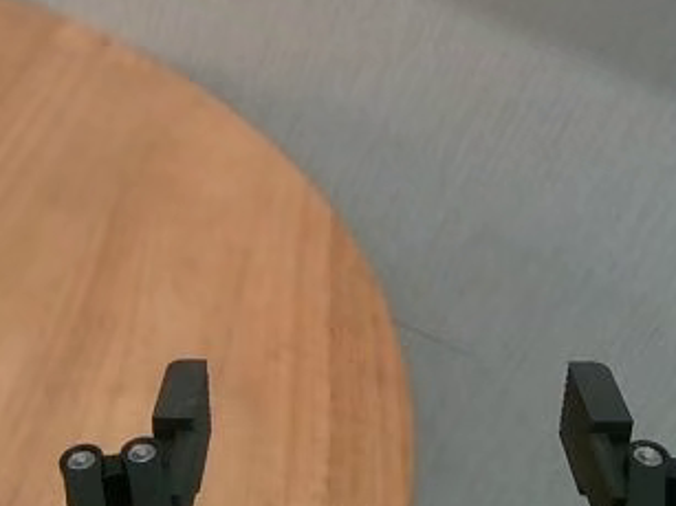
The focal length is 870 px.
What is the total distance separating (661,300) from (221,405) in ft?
1.130

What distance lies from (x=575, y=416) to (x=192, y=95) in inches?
17.11

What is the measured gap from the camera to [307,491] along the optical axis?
0.333 meters

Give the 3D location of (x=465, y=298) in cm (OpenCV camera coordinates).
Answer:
(8.9, 3.0, 61.4)

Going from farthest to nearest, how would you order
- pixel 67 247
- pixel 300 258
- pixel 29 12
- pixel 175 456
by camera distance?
pixel 29 12 > pixel 300 258 > pixel 67 247 > pixel 175 456

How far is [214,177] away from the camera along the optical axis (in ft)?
1.595

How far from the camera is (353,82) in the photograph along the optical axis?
55.6cm

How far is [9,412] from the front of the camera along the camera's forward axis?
31.5cm

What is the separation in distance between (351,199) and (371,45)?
0.111 metres

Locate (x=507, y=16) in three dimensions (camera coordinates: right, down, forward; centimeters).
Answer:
(10.2, -14.2, 51.0)

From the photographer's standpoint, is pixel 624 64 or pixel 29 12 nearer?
pixel 624 64

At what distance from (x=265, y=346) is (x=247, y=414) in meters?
0.042

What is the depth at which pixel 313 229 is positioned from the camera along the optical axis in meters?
0.477

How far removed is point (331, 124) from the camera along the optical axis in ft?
1.888

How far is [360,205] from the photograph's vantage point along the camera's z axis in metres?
0.600

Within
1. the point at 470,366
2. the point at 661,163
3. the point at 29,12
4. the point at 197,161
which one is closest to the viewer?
the point at 197,161

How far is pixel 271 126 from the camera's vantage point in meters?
0.587

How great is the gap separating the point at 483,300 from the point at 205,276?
257mm

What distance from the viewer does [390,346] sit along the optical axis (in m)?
0.418

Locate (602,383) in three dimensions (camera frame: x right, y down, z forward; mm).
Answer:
(49, 24, 164)

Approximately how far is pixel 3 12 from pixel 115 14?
0.239 feet

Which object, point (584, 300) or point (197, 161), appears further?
point (584, 300)

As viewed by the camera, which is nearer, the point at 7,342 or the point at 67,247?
the point at 7,342
